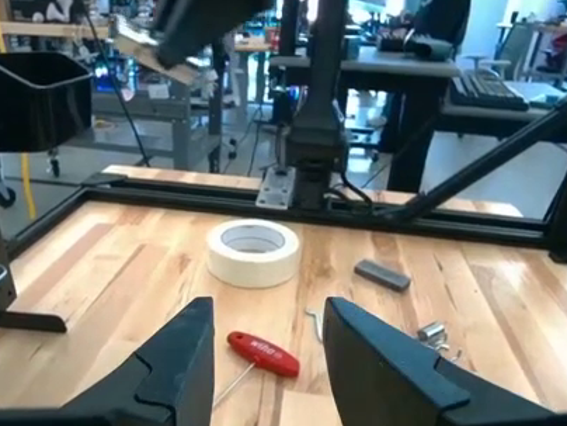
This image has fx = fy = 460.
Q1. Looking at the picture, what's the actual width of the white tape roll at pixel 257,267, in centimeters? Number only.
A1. 10.7

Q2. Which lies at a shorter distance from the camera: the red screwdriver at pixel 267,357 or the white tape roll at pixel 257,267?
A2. red screwdriver

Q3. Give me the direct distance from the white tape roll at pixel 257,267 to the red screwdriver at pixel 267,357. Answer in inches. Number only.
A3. 5.4

